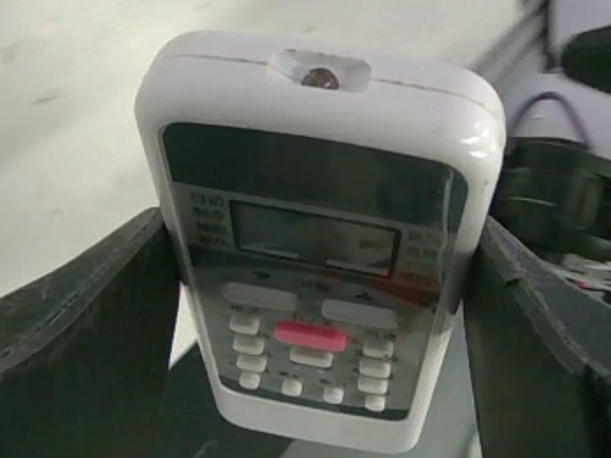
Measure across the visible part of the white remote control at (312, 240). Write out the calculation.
True size ≈ 5.0 cm
Edge pixels: (163, 216), (466, 266)
Size in pixels = √((466 - 163)² + (266 - 216)²) = 307 px
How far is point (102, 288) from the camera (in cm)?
10.0
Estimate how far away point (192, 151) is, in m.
0.111
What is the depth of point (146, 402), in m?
0.118
